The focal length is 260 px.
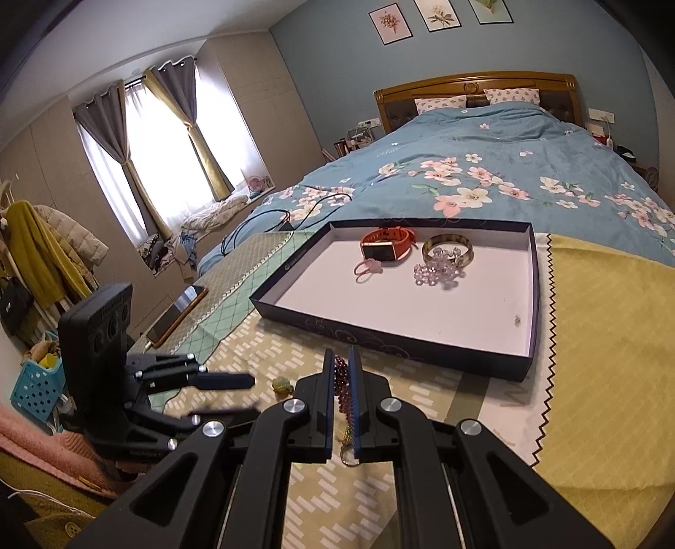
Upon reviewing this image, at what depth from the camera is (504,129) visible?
107.2 centimetres

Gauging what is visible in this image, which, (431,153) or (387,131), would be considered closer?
(431,153)

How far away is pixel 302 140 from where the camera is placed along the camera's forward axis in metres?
2.555

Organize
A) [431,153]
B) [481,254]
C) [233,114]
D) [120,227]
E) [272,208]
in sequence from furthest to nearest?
[233,114], [120,227], [272,208], [431,153], [481,254]

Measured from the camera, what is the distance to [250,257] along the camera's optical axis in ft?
1.639

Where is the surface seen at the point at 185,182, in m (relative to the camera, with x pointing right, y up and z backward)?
(-1.518, 1.087, -2.075)

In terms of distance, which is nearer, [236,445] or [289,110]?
[236,445]

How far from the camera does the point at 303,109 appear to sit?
8.039ft

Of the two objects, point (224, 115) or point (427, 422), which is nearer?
point (427, 422)

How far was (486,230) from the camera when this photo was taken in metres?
0.271

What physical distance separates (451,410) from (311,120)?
10.522 ft

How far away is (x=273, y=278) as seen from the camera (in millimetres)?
334

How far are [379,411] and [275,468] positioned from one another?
0.039 metres

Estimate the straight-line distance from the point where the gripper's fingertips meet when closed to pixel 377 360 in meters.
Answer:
0.096

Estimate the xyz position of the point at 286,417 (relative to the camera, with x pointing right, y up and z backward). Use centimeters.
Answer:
(-1.6, -3.9, -7.4)

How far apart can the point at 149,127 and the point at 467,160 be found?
265.0 cm

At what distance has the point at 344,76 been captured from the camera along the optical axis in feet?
6.341

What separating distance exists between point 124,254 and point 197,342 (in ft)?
6.221

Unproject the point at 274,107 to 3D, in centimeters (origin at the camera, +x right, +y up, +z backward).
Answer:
(-69.1, 195.8, -218.0)

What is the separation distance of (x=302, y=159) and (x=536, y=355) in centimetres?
295.7

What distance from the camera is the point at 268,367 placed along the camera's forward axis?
0.253 meters

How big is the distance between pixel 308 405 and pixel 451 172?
29.43 inches

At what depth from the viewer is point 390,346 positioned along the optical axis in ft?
0.671

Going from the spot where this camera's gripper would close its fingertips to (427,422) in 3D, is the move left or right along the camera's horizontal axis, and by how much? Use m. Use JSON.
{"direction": "right", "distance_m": 0.027}

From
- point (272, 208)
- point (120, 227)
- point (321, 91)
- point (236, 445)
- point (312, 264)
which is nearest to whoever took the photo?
point (236, 445)

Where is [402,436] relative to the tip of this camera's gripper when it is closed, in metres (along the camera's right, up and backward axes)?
(0.017, -0.005, 0.063)

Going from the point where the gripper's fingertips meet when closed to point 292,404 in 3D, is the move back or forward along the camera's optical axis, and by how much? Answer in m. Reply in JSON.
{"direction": "back", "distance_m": 0.049}
